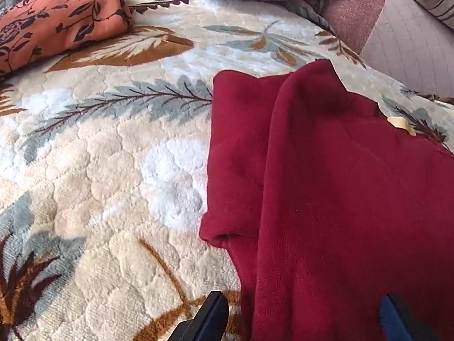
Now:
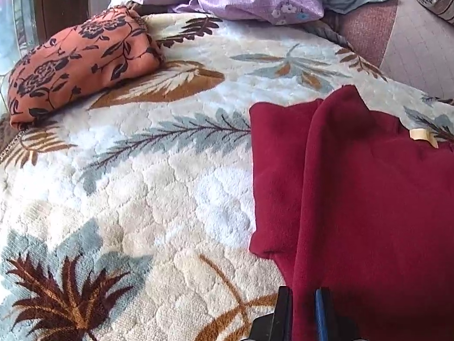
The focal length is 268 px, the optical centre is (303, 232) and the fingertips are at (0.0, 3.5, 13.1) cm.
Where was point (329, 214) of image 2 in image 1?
[296, 197]
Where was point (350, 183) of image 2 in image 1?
[322, 164]
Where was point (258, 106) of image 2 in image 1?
[224, 73]
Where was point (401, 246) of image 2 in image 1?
[372, 235]
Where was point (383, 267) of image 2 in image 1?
[351, 258]
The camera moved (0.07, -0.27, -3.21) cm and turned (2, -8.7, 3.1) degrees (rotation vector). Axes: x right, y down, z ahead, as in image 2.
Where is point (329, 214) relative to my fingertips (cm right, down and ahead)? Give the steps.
Match in image 1: (296, 197)
Lens distortion: small
Corrected for the turn = (296, 197) rotated by (-2, 8.7, -3.1) degrees = (335, 206)
Disparity in y = 206 - 214 = -8 px, too small to triangulate
Depth ≈ 18.0 cm
Right of the camera = (x - centre x) · depth / focal length = (329 - 303) · 18.0 / 268 = 1.7 cm
Down from the camera = (y - centre y) · depth / focal length = (214 - 232) · 18.0 / 268 = -1.2 cm
Offset = (right, down, depth) - fingertips = (1.7, -1.2, 18.0) - (0.0, 3.5, 13.1) = (1.7, -4.7, 4.9) cm
Would closing now pinch that exact spot? no
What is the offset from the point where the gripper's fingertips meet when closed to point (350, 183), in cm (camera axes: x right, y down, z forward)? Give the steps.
Match in image 1: (322, 164)
Lens distortion: small
Corrected for the turn = (322, 164) rotated by (-2, 8.7, -3.1) degrees = (360, 170)
Disparity in y = 170 - 183 = -13 px
Pixels from centre = 170 - 232 = -62 px
Depth = (focal length · move down - pixels from centre · move ahead) / disparity = (268 · (-0.27) - (-62) · (-3.21)) / (-13) = (-72.36 - 199.02) / (-13) = -271.38 / (-13) = 20.9 cm
Right of the camera ≈ 3.8 cm
Down from the camera ≈ -3.9 cm
Offset = (right, down, depth) - fingertips = (3.8, -3.9, 20.9) - (0.0, 3.5, 13.1) = (3.8, -7.4, 7.8) cm
Would closing now pinch that exact spot? no
